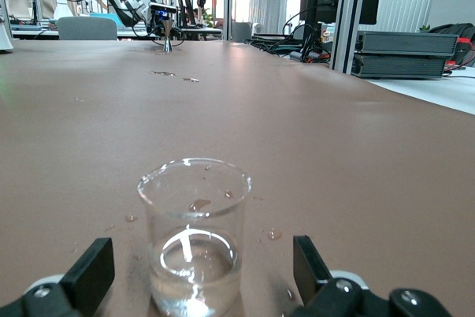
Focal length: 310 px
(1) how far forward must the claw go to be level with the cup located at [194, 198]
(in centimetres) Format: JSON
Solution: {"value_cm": 7.2}
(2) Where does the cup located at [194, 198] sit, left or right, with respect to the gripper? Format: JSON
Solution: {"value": "left"}
